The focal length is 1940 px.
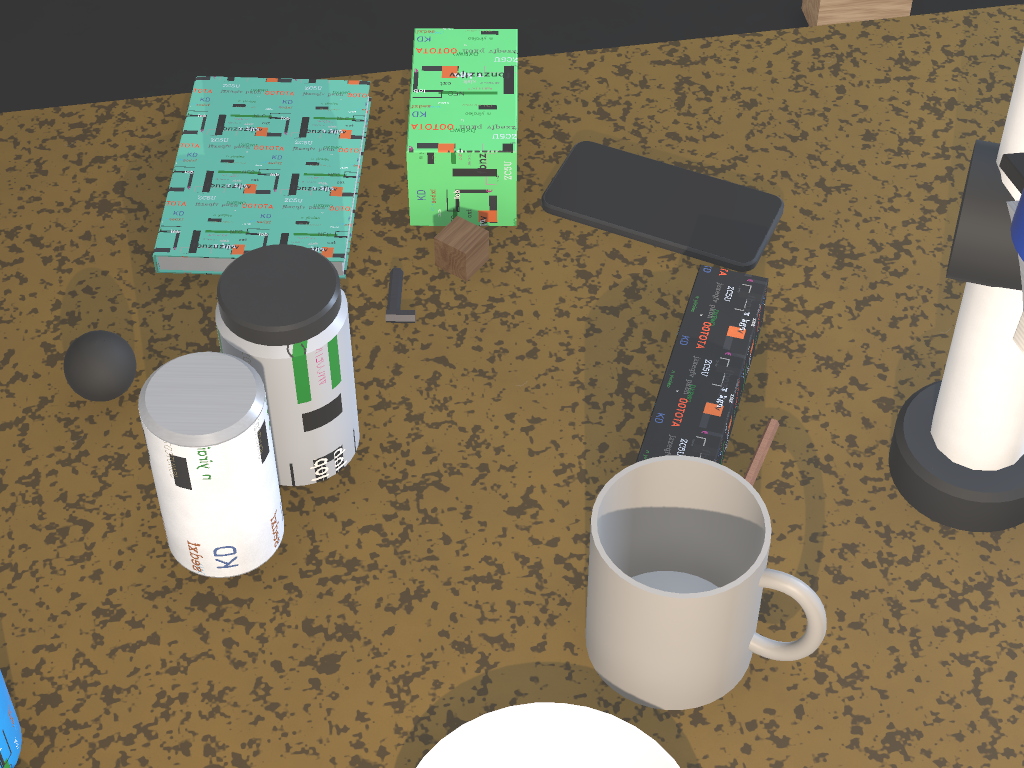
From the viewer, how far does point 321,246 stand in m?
1.24

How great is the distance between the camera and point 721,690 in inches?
40.35

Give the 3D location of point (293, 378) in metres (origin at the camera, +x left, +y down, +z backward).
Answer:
(0.118, -0.003, -1.050)

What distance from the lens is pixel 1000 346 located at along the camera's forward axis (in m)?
1.01

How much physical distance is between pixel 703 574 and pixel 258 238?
1.225ft

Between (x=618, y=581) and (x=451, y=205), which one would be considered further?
(x=451, y=205)

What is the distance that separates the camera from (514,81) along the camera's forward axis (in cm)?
126.8

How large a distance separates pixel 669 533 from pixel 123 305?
39.4 cm

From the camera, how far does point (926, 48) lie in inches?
54.87

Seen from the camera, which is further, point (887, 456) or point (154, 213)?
point (154, 213)

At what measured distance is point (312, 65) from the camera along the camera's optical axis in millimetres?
2817

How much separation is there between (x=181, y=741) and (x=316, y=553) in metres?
0.14

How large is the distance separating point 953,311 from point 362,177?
39.8 centimetres

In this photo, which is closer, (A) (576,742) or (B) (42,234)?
(A) (576,742)

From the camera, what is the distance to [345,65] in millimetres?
2817

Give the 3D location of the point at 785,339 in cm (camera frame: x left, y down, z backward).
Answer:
(-17.0, -2.8, -120.3)

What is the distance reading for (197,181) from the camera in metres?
1.28
